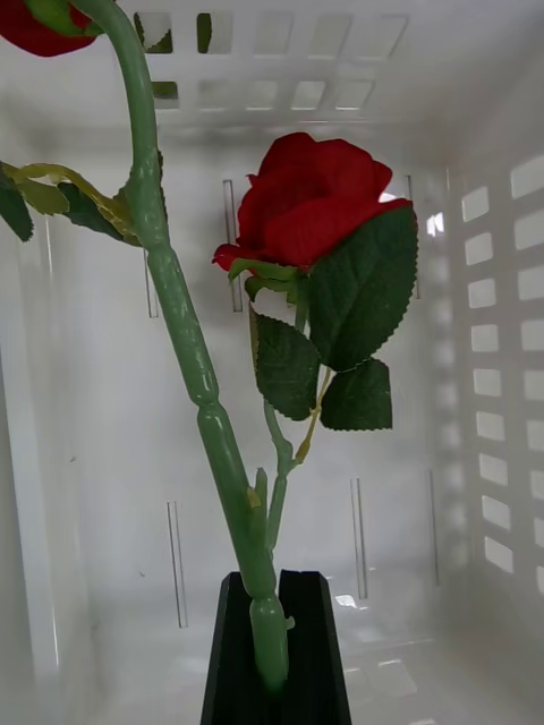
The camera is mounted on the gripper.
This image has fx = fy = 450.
What's the distance to pixel 74,549 from the camera position?
(A) 35 centimeters
(B) 25 centimeters
(C) 50 centimeters
(D) 18 centimeters
(B) 25 centimeters
What's the distance to pixel 451,394 from the camera position?
(A) 107 centimeters
(B) 14 centimeters
(C) 27 centimeters
(D) 54 centimeters
(C) 27 centimeters
What's the distance to pixel 472,702 from the camera position?
(A) 15 centimeters
(B) 23 centimeters
(C) 34 centimeters
(D) 51 centimeters
(B) 23 centimeters
